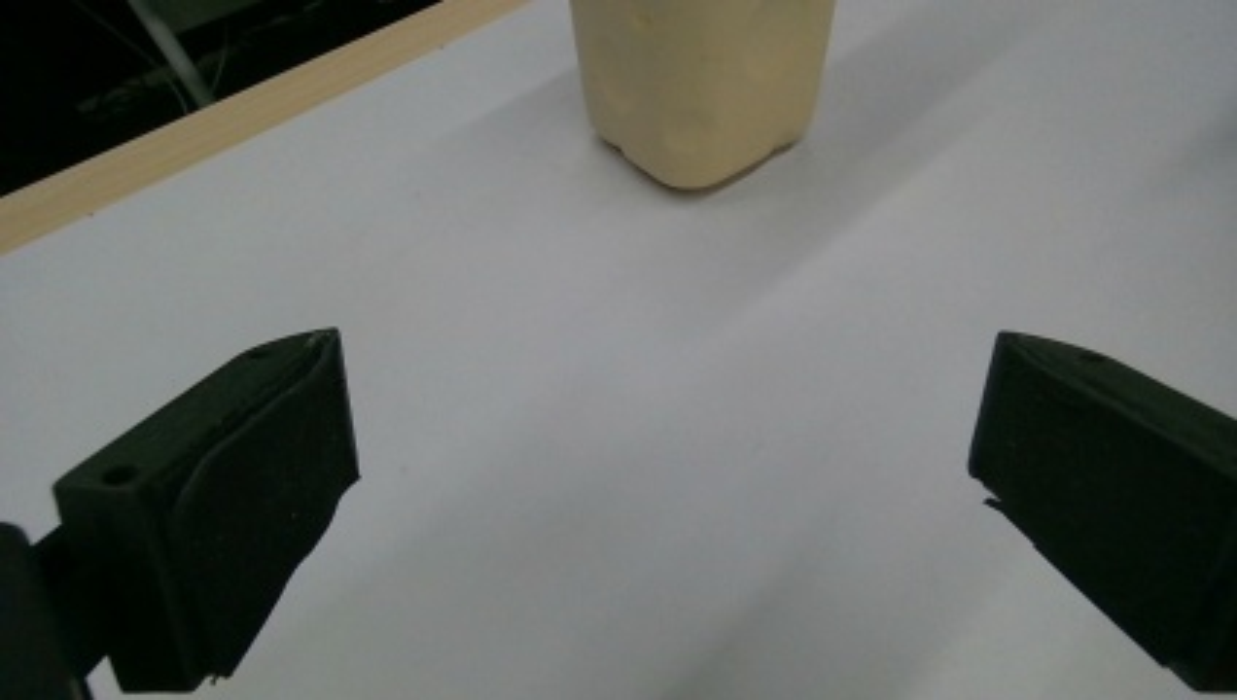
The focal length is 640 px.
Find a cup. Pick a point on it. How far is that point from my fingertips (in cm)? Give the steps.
Where the fingertips would meet: at (675, 361), depth: about 11.2 cm
Cup: at (701, 80), depth: about 22.1 cm
Ahead = object depth - fingertip depth = 22.1 - 11.2 = 10.9 cm
Right of the fingertips: about 1.9 cm
Down from the fingertips: about -9.7 cm
Distance = sqrt(ahead^2 + right^2 + down^2) = sqrt(10.9^2 + 1.9^2 + (-9.7)^2) = 14.7 cm
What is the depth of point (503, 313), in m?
0.24
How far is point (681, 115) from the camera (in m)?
0.23
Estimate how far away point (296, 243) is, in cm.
27.2
